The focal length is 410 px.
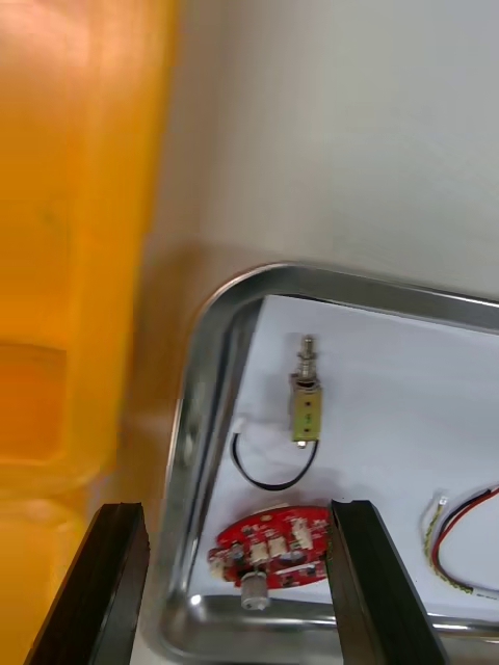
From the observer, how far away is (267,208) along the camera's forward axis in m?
0.171

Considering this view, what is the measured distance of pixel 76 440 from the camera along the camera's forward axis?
0.130m

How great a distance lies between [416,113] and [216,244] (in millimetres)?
95

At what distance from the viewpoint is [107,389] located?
0.405 feet

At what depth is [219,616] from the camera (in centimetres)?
26.0

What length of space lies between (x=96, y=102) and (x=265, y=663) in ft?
1.025

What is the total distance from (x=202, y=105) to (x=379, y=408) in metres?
0.163

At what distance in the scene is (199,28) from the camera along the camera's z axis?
14.5cm

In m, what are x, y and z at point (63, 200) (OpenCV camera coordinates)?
(-0.071, -0.049, 0.163)

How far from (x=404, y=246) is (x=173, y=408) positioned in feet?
0.440

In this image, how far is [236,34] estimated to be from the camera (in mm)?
146

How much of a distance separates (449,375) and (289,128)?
5.56 inches

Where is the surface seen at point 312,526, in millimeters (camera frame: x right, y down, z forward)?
(40, 112, 222)

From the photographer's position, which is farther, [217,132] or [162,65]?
[217,132]

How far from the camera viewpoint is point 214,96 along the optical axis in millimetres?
153

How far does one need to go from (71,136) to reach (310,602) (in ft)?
1.003

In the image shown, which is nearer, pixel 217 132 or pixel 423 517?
pixel 217 132

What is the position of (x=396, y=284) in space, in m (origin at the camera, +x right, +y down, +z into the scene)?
(0.060, -0.015, 0.155)

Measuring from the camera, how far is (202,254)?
0.580 feet

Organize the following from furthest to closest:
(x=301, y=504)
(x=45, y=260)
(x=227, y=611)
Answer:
(x=227, y=611) > (x=301, y=504) > (x=45, y=260)

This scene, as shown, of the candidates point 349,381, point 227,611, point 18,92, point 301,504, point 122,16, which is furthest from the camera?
point 227,611

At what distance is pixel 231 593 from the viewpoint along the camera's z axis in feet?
0.861
